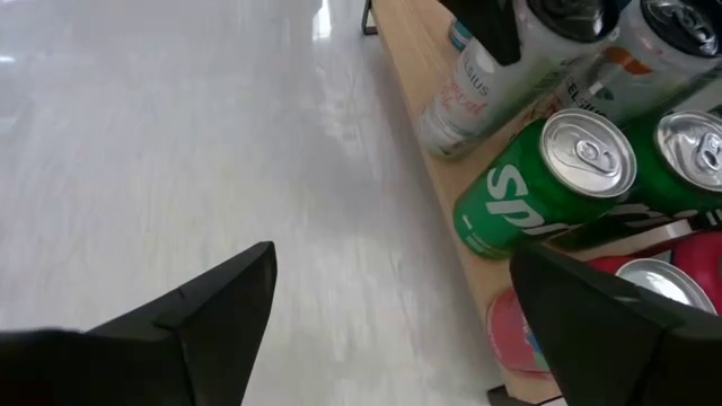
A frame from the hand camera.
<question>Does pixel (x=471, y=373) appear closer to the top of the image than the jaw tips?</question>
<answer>no</answer>
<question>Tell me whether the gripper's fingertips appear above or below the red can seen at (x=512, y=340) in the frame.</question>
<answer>above</answer>
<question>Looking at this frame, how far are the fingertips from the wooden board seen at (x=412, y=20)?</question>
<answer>35.1 cm</answer>
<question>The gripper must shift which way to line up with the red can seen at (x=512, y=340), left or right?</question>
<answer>right</answer>
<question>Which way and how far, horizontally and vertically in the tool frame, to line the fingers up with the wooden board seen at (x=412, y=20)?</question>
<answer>4.4 cm to the right, 10.2 cm up</answer>
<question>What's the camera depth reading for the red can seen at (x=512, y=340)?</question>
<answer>23.8 cm</answer>
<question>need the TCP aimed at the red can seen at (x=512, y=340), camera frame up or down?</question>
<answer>down</answer>
